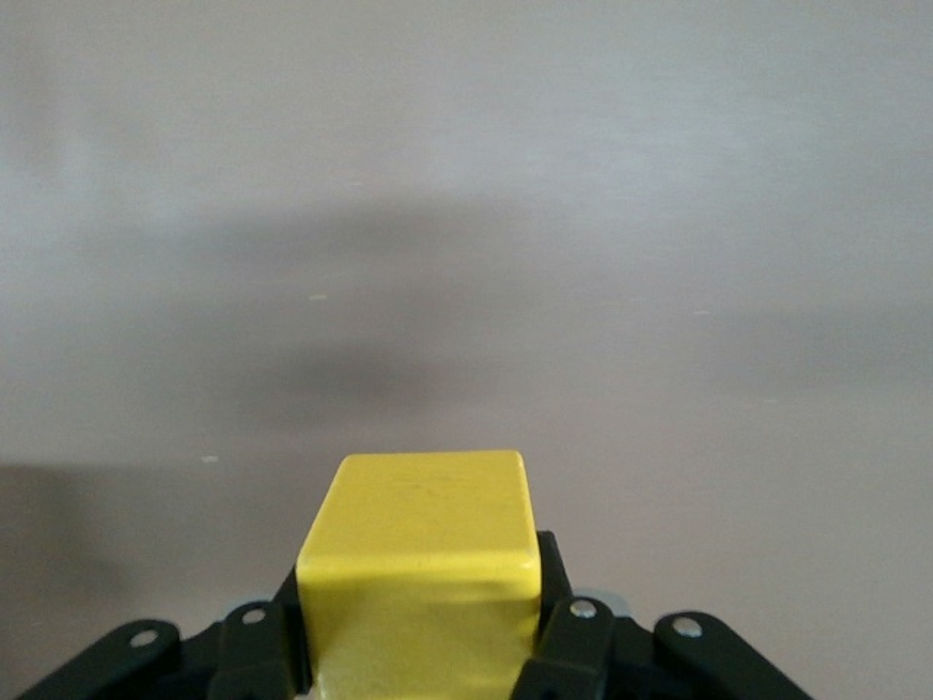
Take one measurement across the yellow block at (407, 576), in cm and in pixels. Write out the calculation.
Actual size ≈ 5.0 cm
Edges: (298, 576), (540, 576)
Apparent size = 540 − 298 = 242 px
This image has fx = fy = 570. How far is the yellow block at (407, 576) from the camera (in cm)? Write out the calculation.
Distance = focal length × actual size ÷ apparent size = 570 × 5.0 ÷ 242 = 11.8 cm
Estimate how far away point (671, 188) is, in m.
0.349
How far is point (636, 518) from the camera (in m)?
0.410
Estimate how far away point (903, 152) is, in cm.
33.6
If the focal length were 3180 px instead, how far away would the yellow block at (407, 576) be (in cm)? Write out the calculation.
Distance = focal length × actual size ÷ apparent size = 3180 × 5.0 ÷ 242 = 65.7 cm
